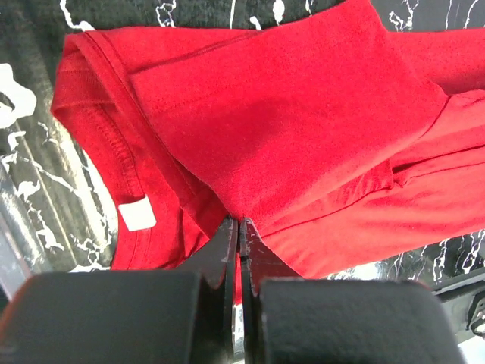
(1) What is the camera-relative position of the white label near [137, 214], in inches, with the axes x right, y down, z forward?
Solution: (-3.1, 0.9, 8.6)
